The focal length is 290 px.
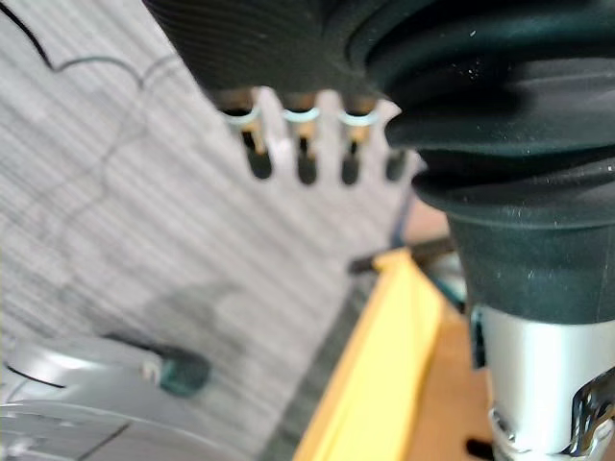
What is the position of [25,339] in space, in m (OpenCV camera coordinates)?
(-0.410, 0.141, 0.407)

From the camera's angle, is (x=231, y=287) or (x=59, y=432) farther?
(x=231, y=287)

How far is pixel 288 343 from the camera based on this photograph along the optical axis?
0.64 meters

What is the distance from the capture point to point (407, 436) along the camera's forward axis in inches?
19.15

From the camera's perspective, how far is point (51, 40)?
1.606 ft

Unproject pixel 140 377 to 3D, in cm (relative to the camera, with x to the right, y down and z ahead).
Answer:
(-17.2, 13.6, 28.5)

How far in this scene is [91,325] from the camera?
0.45 m

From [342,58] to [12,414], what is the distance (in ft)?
0.82

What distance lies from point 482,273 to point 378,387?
1.598ft

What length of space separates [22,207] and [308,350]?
1.853 feet

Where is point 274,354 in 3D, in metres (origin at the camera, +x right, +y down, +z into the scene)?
(-0.089, 0.244, 0.614)

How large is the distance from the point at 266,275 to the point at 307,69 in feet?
1.92

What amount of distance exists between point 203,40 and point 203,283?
1.778 ft

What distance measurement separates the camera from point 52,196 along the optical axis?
458mm

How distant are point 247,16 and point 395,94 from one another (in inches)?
1.50

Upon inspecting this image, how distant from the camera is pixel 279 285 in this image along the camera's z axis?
25.84 inches

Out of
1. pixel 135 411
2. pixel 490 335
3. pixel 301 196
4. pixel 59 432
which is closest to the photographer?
pixel 490 335

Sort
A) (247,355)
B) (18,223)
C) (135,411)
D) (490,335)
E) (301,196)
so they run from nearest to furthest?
(490,335), (135,411), (18,223), (247,355), (301,196)

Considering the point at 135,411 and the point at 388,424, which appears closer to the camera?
the point at 135,411

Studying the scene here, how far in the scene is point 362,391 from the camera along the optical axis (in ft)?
1.53

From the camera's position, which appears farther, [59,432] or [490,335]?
[59,432]

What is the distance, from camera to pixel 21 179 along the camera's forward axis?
0.44 metres

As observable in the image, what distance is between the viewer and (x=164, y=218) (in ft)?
1.80
